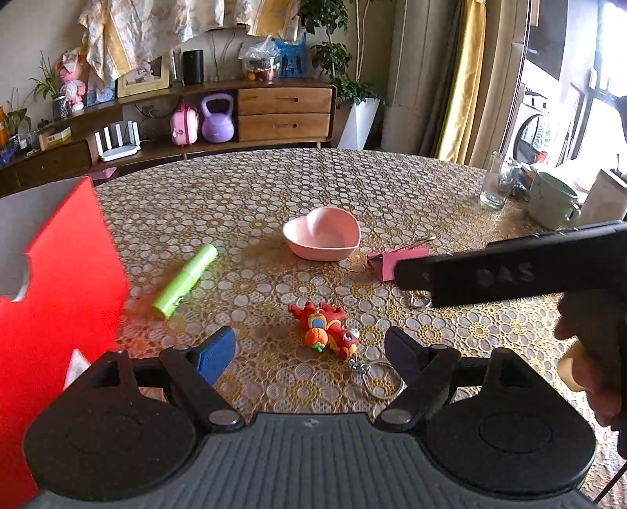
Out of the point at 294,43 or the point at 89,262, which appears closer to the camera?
the point at 89,262

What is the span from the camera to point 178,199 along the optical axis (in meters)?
0.341

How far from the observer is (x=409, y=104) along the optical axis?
1486 millimetres

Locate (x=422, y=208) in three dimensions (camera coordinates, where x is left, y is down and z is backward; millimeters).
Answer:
(-147, -67, -363)

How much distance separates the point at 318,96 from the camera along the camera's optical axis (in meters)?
1.388

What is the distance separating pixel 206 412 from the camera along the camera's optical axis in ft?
0.202

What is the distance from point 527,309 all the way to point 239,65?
1828 mm

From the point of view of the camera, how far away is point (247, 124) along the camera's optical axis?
1387 millimetres

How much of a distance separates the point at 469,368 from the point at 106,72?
187.1cm

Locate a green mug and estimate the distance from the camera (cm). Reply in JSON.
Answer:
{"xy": [553, 200], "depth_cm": 33.3}

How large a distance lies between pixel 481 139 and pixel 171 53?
187.1cm

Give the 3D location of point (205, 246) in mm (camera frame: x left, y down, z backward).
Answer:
(93, -12, -249)

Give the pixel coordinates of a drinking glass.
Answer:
(497,180)

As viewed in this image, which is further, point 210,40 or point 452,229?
point 210,40

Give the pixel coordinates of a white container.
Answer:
[606, 196]

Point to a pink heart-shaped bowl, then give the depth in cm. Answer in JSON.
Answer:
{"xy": [322, 233], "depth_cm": 29.6}

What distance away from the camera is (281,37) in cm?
128.7

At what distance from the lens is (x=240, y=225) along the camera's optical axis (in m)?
0.304

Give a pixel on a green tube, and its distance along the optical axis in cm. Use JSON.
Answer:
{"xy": [185, 280], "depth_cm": 21.9}

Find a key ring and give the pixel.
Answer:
[382, 378]

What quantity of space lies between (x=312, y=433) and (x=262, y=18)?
1.794 m

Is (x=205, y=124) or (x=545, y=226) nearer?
(x=545, y=226)

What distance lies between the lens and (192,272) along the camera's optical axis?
0.227m
